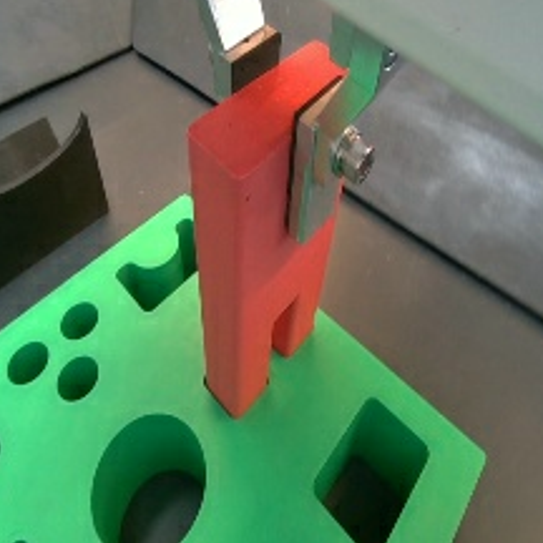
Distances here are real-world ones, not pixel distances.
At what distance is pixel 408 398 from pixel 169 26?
478mm

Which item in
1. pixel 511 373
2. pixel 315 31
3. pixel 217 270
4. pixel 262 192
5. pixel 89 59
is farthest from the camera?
pixel 89 59

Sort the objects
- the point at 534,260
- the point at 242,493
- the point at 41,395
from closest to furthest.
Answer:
the point at 242,493 → the point at 41,395 → the point at 534,260

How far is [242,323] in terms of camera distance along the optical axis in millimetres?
153

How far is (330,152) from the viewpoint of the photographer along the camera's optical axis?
11.3cm

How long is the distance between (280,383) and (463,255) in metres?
0.197

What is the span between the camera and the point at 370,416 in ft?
0.725

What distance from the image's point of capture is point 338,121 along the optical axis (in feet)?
0.367

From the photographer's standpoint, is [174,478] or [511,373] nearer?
[174,478]

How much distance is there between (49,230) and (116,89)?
230 millimetres

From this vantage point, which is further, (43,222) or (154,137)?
(154,137)

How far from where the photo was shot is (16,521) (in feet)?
0.565

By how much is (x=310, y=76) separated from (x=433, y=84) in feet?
0.858

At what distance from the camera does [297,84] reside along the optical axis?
135mm

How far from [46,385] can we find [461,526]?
9.33 inches

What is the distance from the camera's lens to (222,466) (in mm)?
189

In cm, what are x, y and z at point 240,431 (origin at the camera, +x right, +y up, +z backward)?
(-1.6, -6.1, -19.9)

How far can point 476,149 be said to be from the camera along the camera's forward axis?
0.331m

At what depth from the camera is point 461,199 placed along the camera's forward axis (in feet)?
1.090

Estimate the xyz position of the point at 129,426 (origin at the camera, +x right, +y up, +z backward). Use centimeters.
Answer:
(-7.4, -6.1, -20.2)

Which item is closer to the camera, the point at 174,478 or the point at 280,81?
the point at 280,81

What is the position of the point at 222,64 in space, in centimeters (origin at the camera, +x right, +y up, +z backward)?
(-1.6, 5.1, -12.8)
